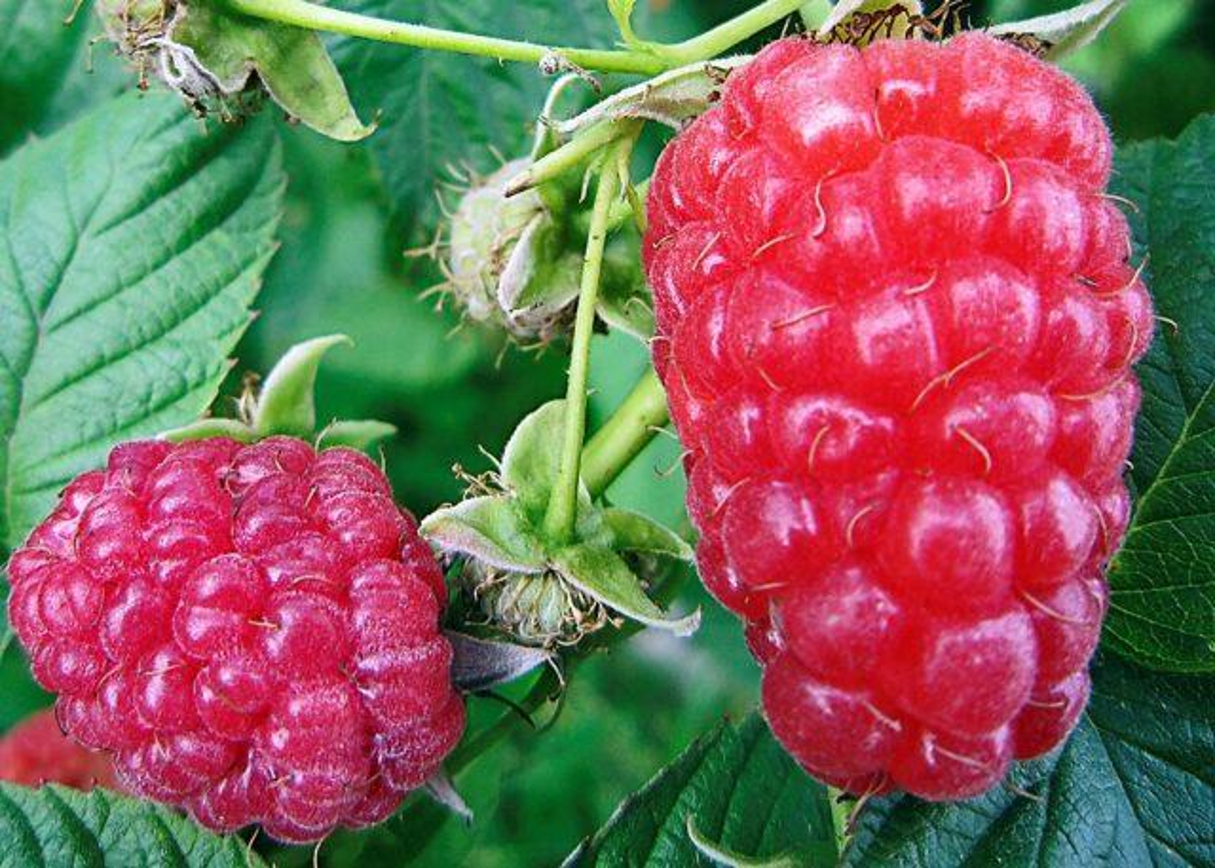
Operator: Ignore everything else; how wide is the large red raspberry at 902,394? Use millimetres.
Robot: 21 millimetres
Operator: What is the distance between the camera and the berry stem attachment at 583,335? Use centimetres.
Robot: 11 centimetres
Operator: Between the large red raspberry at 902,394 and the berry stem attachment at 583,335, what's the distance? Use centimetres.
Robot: 2 centimetres
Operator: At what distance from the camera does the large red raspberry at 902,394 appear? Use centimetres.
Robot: 10 centimetres
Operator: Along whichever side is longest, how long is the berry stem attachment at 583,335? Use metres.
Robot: 0.02 metres
